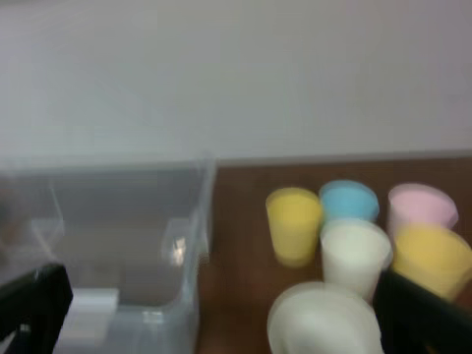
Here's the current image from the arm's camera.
In this image, the depth of the yellow cup near (293, 205) is roughly forty-six centimetres.
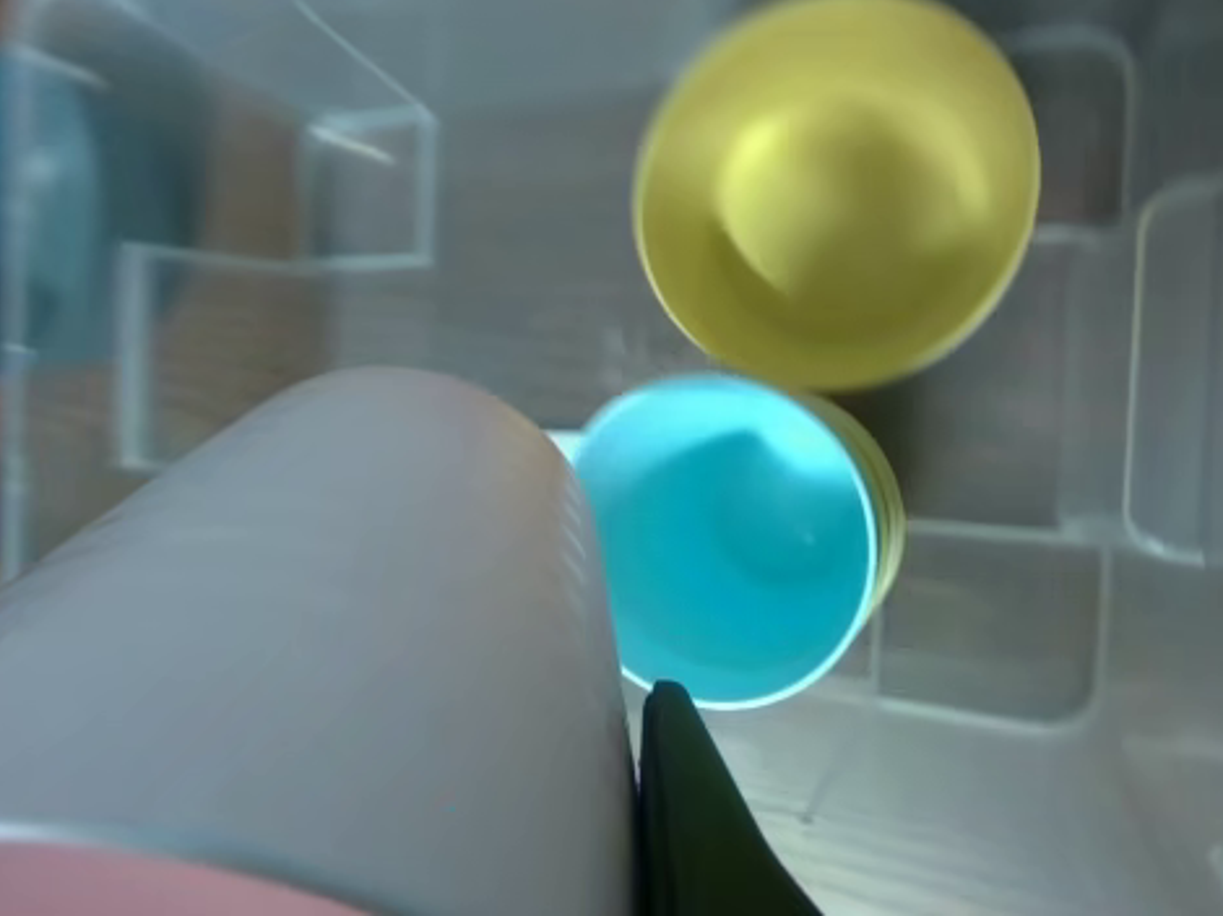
In this image, the depth of the container near (1042, 758) is roughly twenty-nine centimetres.
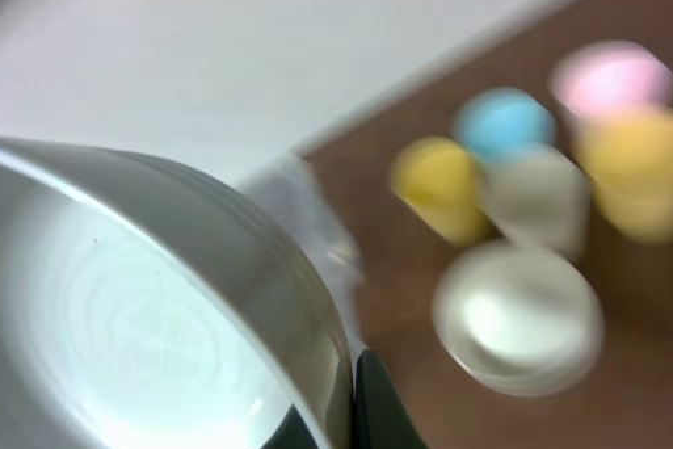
In this image, the depth of the yellow cup near (434, 171) is roughly forty-two centimetres.
